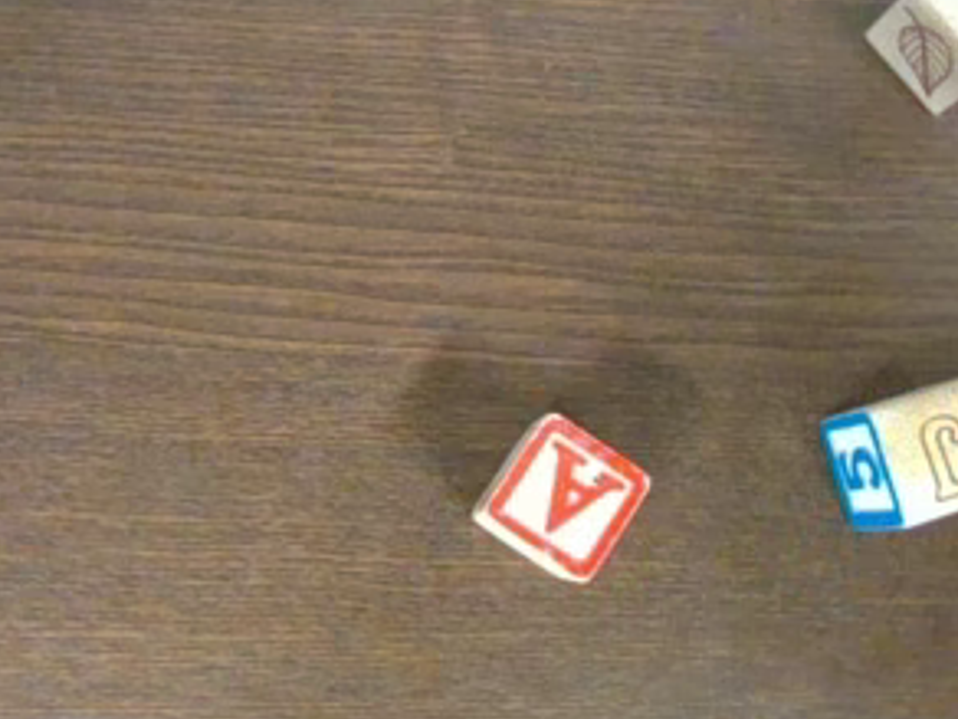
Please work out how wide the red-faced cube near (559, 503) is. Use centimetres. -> Approximately 3.2 cm.
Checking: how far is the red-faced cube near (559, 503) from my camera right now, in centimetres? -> Estimated at 25.0 cm.
